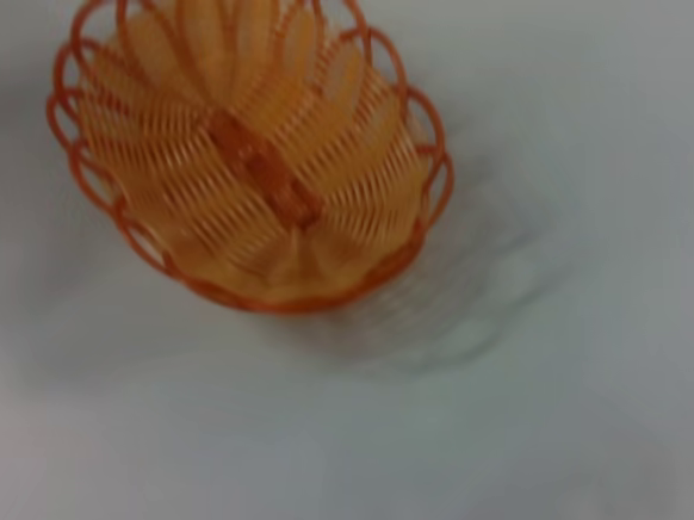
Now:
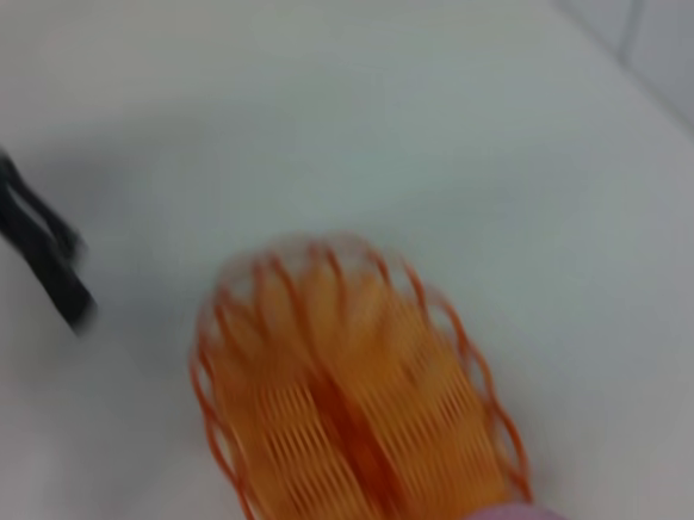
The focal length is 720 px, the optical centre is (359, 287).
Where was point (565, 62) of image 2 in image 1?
out of view
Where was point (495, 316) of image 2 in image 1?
[408, 12]
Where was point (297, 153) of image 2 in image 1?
out of view
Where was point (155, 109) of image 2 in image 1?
out of view
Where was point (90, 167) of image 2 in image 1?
out of view
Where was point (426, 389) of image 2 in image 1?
[334, 98]
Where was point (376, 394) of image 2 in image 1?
[282, 119]
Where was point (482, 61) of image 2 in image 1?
out of view
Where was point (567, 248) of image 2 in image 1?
out of view
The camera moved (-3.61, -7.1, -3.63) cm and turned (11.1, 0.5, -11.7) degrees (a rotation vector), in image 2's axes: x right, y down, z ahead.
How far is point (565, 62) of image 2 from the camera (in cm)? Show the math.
Match in image 1: out of view, so can't triangulate
Depth ~ 52.8 cm
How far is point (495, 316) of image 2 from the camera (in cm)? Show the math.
Match in image 1: (408, 12)
Lens distortion: small
Without the rotation = (408, 12) rotated by (-11.1, -0.5, 11.7) degrees = (438, 176)
Disparity in y = 176 - 316 = -140 px
Pixels from centre = 176 - 287 = -111 px
Depth = (focal length * move down - pixels from centre * move ahead) / disparity = (720 * (-7.1) - (-111) * (-3.63)) / (-140) = (-5112 - 402.93) / (-140) = -5514.93 / (-140) = 39.4 cm
